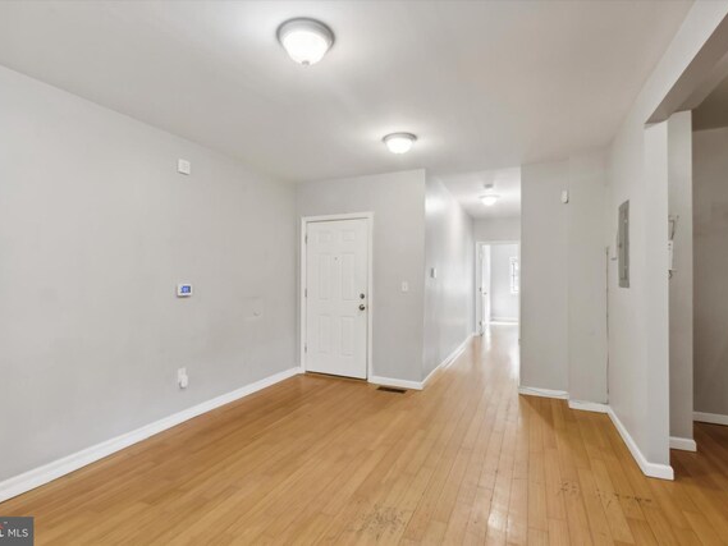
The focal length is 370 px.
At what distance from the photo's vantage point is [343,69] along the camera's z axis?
7.52 ft

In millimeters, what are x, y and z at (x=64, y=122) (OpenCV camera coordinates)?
(-2049, -1033, 2508)

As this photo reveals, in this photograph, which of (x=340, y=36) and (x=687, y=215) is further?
(x=687, y=215)

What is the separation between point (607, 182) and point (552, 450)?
8.35ft

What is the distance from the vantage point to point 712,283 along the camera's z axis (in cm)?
342

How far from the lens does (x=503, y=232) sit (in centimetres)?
817

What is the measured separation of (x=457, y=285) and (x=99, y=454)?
5325 mm

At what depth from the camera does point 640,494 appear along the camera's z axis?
229 cm

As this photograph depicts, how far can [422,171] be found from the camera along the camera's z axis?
4.39 m

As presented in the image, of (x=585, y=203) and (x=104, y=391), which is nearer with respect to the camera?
(x=104, y=391)

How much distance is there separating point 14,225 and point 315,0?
222cm

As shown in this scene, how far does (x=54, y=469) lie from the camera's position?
2391 millimetres

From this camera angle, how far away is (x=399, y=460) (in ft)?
8.78

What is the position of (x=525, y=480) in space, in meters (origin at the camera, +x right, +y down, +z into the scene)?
(1.04, 1.34, 2.44)

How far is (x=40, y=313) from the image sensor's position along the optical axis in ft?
7.76

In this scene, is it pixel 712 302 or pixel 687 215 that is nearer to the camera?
pixel 687 215

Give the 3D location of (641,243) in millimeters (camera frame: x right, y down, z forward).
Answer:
(1881, -200, 2589)

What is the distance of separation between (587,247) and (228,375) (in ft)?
12.8

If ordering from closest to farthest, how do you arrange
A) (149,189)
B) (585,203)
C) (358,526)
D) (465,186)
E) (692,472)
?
(358,526) → (692,472) → (149,189) → (585,203) → (465,186)

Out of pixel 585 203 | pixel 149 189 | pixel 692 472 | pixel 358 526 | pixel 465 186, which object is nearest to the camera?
pixel 358 526

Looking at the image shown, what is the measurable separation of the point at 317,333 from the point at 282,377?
716 mm

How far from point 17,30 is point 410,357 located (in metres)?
4.11

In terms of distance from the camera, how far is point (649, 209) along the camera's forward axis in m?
2.47
